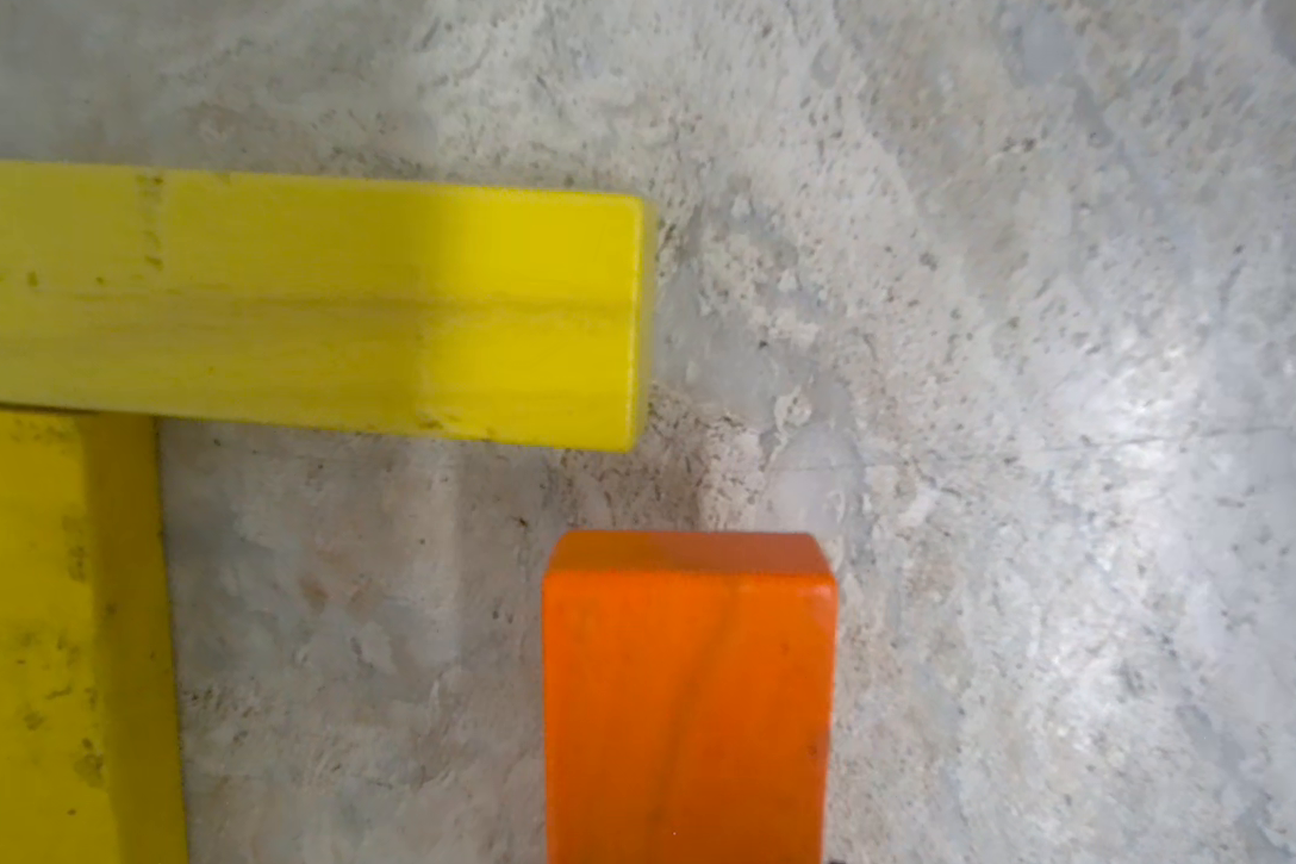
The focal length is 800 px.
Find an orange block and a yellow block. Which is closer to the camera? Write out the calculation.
Orange block: at (685, 622), depth ~ 7.7 cm
Yellow block: at (423, 309), depth ~ 9.9 cm
Depths: 7.7 < 9.9
Closer to the camera: orange block
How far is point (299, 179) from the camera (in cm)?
9.7
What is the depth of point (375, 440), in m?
0.12
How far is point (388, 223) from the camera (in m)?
0.10
